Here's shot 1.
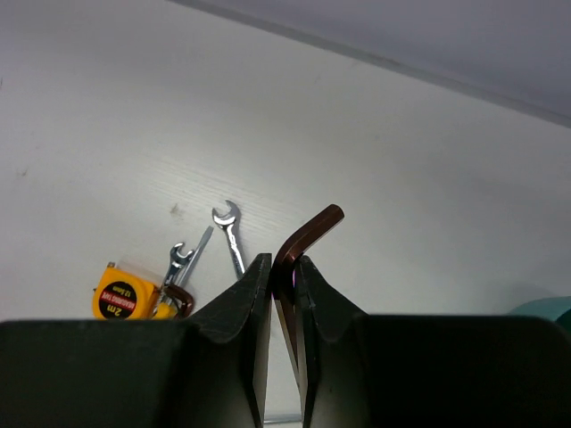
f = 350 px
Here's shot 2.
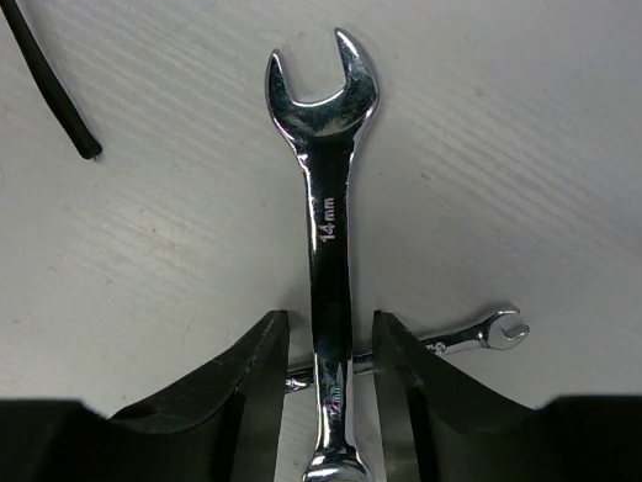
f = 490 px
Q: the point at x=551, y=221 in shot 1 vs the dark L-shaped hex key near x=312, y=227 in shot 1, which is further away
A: point at x=551, y=221 in shot 1
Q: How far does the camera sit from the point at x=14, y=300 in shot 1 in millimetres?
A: 375
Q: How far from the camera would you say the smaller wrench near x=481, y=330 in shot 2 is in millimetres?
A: 146
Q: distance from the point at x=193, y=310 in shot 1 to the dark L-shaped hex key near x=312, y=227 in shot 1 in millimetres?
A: 262
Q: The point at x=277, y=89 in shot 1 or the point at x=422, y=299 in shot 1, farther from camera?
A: point at x=277, y=89 in shot 1
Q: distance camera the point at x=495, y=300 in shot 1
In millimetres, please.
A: 354
